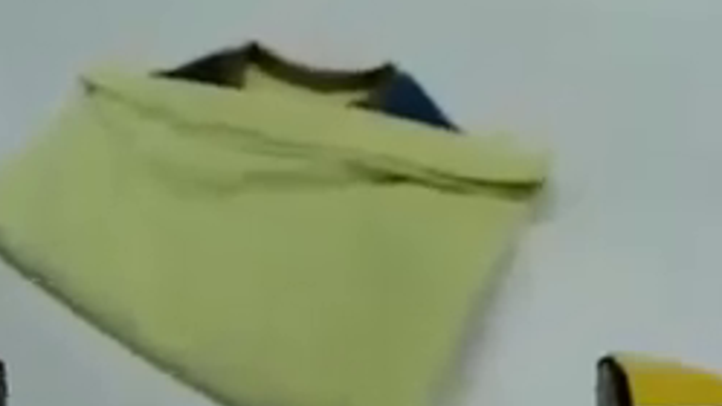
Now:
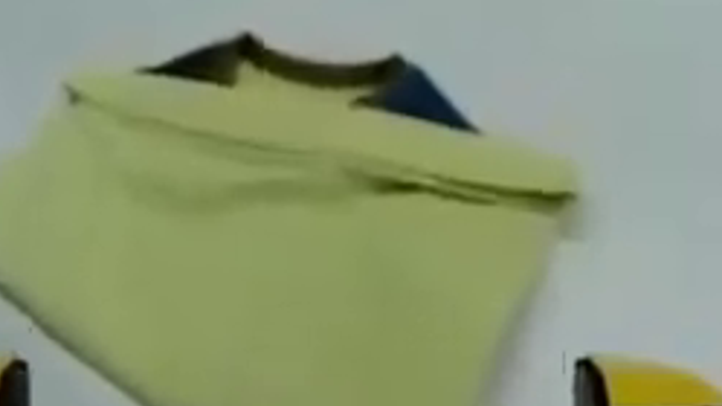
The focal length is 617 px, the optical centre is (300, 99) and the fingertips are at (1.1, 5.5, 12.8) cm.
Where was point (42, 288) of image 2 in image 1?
[62, 263]
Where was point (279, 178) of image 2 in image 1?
[284, 169]
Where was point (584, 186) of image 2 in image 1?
[553, 174]
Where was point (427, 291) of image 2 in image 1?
[414, 267]
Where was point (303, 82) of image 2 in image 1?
[304, 86]
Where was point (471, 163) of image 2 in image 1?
[454, 158]
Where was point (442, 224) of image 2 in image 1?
[428, 211]
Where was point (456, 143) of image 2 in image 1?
[442, 141]
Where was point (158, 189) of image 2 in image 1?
[172, 176]
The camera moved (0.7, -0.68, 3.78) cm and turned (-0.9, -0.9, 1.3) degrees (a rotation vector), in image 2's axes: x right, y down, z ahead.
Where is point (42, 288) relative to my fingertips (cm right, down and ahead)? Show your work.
Match in image 1: (62, 263)
Lens distortion: too large to triangulate
Depth ~ 32.3 cm
Right of the camera ~ -14.9 cm
Down from the camera ~ 11.0 cm
Offset = (right, down, depth) - fingertips = (-14.9, 11.0, 32.3) - (1.1, 5.5, 12.8) = (-16.0, 5.5, 19.5) cm
Between the fingers? no
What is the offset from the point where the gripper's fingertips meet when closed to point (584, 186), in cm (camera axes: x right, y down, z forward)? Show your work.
Match in image 1: (553, 174)
Lens distortion: too large to triangulate
Depth ~ 25.9 cm
Right of the camera ~ 13.0 cm
Down from the camera ~ 4.0 cm
Offset = (right, down, depth) - fingertips = (13.0, 4.0, 25.9) - (1.1, 5.5, 12.8) = (11.9, -1.5, 13.1) cm
Between the fingers? no
